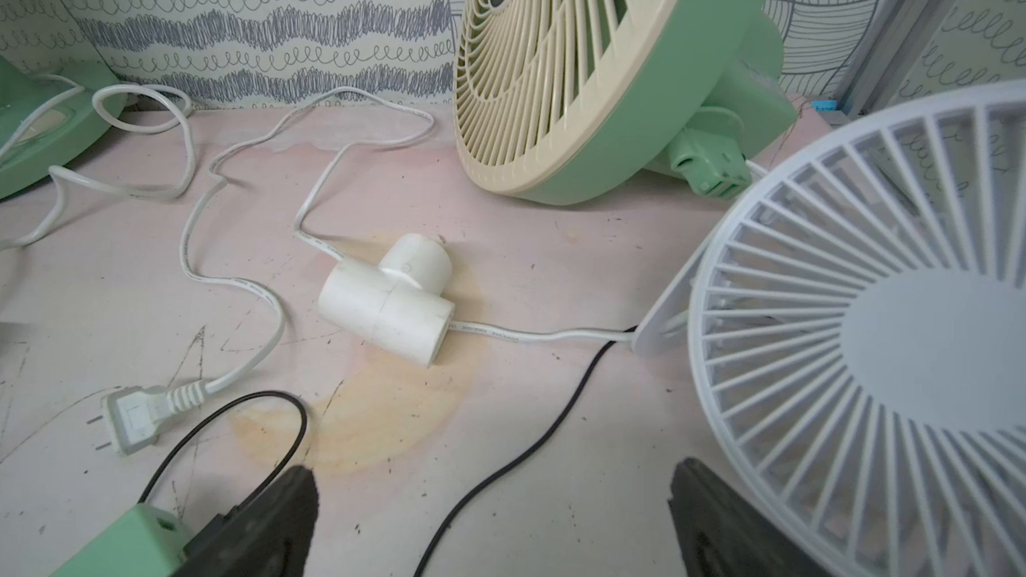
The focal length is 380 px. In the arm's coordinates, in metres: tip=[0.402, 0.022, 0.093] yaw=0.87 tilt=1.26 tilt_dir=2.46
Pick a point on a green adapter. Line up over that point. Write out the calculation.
Green adapter: at (119, 555)
Spot straight below the gripper: (501, 554)
Error right in the picture: about -0.133 m
Error up in the picture: about -0.005 m
Picture right, in the arm's axes = (cos(yaw), sin(yaw)) = (cos(0.87), sin(0.87)) = (0.645, 0.764)
Picture up, in the arm's axes = (-sin(yaw), cos(yaw)) = (-0.764, 0.645)
Move = error right * picture right + error up * picture up = -0.133 * (0.645, 0.764) + (-0.005) * (-0.764, 0.645) = (-0.082, -0.105) m
Target = tip + move = (0.402, 0.022) + (-0.082, -0.105) = (0.320, -0.083) m
Distance to move = sqrt((-0.082)^2 + (-0.105)^2) = 0.133 m
Already lined up (within 0.02 m)? 0.133 >= 0.02, so no
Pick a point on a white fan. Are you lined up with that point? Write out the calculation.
White fan: at (870, 343)
Spot straight below the gripper: (501, 554)
Error right in the picture: about 0.107 m
Error up in the picture: about 0.030 m
Picture right, in the arm's axes = (cos(yaw), sin(yaw)) = (cos(0.87), sin(0.87)) = (0.645, 0.764)
Picture up, in the arm's axes = (-sin(yaw), cos(yaw)) = (-0.764, 0.645)
Move = error right * picture right + error up * picture up = 0.107 * (0.645, 0.764) + 0.030 * (-0.764, 0.645) = (0.046, 0.101) m
Target = tip + move = (0.402, 0.022) + (0.046, 0.101) = (0.448, 0.123) m
Distance to move = sqrt(0.046^2 + 0.101^2) = 0.111 m
Lined up (within 0.02 m)? 0.111 >= 0.02, so no
